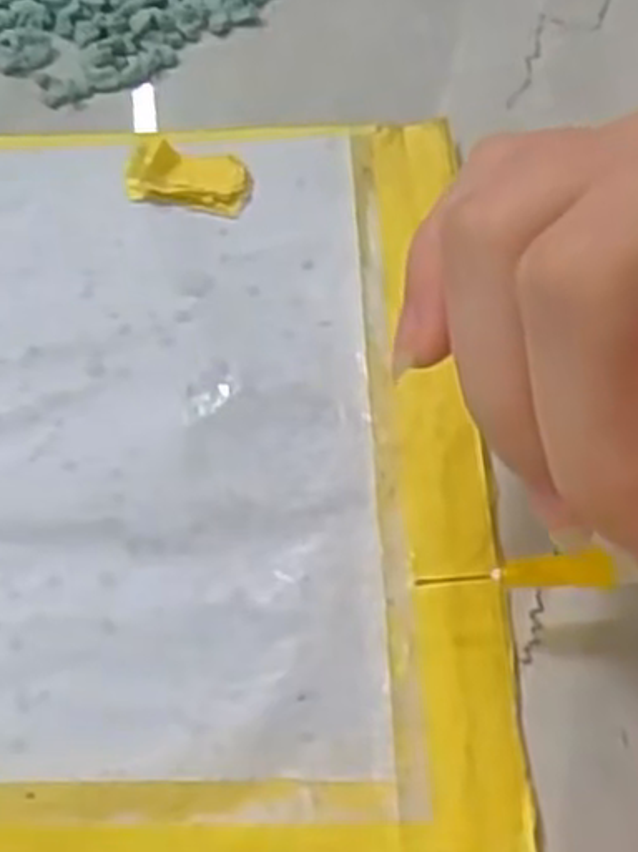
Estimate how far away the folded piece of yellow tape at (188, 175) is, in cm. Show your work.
Edges: (126, 163), (252, 186)
Physical size ≈ 2.5 cm
Apparent size = sqrt((252 - 126)^2 + (186 - 163)^2) = 128 px
Focal length ≈ 1190 px
Depth = focal length * physical size / apparent size = 1190 * 2.5 / 128 = 23.2 cm
